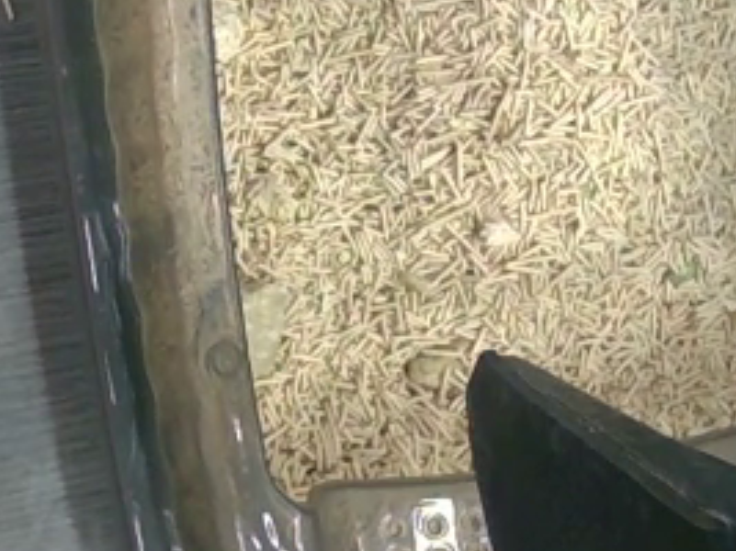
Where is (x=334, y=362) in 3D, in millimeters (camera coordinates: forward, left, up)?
(305, 10, -24)

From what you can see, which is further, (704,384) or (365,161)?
(704,384)

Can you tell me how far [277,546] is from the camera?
0.23 m

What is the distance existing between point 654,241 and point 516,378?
223 millimetres

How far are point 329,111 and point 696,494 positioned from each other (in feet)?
0.71

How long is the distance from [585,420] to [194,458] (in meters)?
0.12

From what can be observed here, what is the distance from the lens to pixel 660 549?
10.0 centimetres

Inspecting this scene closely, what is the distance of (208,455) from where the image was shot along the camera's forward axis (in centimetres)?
22.4

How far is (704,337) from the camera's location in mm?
357

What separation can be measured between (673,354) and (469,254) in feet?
0.26

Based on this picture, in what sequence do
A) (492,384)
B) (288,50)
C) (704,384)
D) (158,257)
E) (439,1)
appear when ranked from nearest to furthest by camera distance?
(492,384) → (158,257) → (288,50) → (439,1) → (704,384)

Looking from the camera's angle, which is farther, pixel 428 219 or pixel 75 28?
pixel 428 219

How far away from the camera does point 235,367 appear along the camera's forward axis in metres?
0.23

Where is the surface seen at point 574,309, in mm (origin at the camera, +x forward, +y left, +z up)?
(338, -60, -10)

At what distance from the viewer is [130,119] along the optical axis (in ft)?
0.72

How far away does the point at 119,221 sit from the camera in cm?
22.5

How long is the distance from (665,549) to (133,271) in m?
0.15

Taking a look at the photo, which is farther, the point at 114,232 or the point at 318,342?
the point at 318,342

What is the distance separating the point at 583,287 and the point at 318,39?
109mm

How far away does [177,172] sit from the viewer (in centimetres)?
21.9

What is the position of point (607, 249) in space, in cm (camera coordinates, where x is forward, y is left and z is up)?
(34.1, -7.0, 0.8)

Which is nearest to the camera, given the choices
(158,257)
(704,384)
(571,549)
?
(571,549)

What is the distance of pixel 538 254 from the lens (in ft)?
1.08
